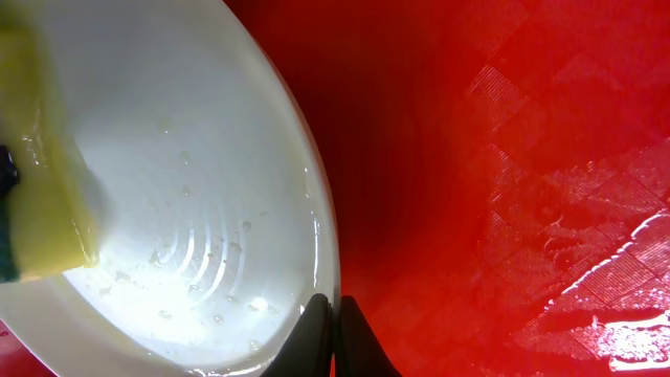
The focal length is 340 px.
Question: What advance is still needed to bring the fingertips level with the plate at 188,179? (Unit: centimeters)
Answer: 3.4

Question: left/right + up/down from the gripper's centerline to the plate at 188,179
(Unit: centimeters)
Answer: left 4.9, up 2.6

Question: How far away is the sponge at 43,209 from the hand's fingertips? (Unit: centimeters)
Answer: 12.4

